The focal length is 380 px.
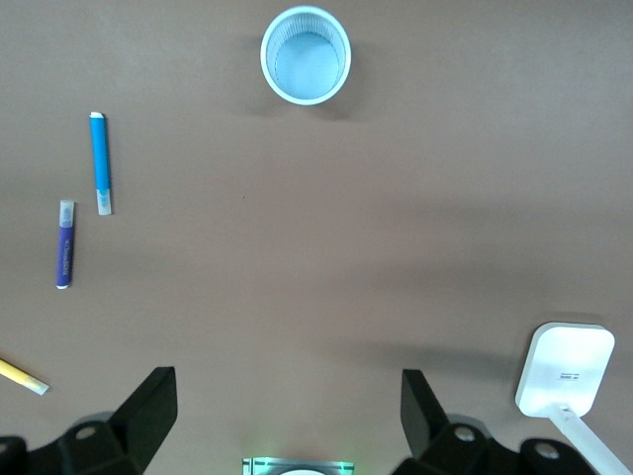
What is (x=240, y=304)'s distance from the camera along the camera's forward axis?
567 mm

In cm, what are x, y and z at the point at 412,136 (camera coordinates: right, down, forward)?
(12.1, -13.3, 49.4)

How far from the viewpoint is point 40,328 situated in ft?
1.90

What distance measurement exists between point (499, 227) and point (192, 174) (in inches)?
16.81

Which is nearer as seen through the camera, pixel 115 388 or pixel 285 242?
pixel 285 242

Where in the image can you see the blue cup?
[306, 53]

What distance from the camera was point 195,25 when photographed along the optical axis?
1.486ft

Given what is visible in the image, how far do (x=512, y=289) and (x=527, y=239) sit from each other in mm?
78

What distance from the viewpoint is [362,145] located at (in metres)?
0.50

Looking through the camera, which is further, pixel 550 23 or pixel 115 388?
pixel 115 388

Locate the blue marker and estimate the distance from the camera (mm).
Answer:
[101, 161], 491 mm

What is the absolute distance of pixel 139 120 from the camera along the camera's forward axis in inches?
19.13

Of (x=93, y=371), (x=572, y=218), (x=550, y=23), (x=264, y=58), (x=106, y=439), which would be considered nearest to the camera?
(x=106, y=439)

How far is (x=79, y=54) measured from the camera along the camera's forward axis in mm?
462

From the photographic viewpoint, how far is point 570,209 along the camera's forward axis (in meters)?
0.52

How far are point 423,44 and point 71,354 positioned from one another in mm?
676

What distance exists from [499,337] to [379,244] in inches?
9.72

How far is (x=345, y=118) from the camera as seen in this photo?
48.7 centimetres

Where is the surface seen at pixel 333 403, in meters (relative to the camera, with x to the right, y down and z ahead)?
(0.024, 0.269, 0.624)
